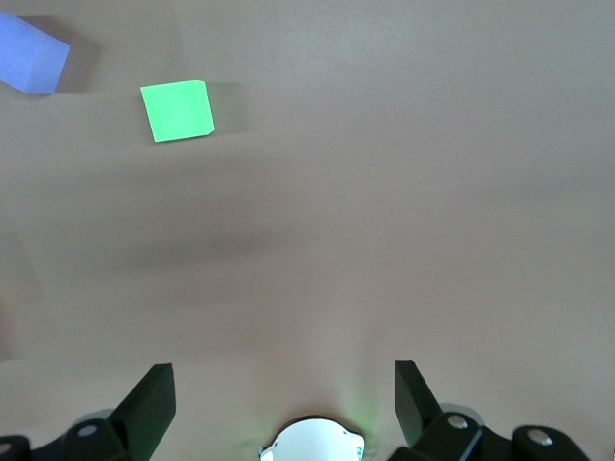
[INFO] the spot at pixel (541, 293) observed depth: 24in
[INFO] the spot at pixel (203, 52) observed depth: 18in
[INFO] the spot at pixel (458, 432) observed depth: 4in
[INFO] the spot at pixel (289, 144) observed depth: 20in
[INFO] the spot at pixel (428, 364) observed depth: 25in
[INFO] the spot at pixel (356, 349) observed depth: 24in
